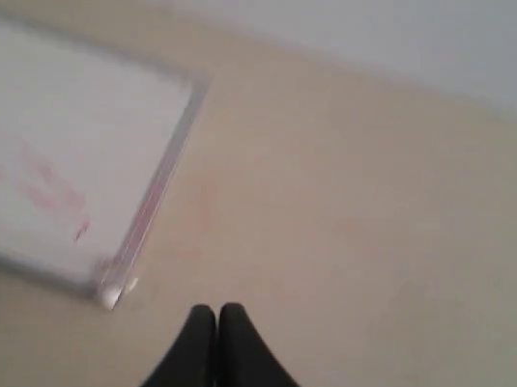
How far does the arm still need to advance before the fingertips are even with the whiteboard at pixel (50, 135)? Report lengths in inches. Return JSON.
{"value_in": 15.4}

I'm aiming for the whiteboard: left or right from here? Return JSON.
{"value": "left"}

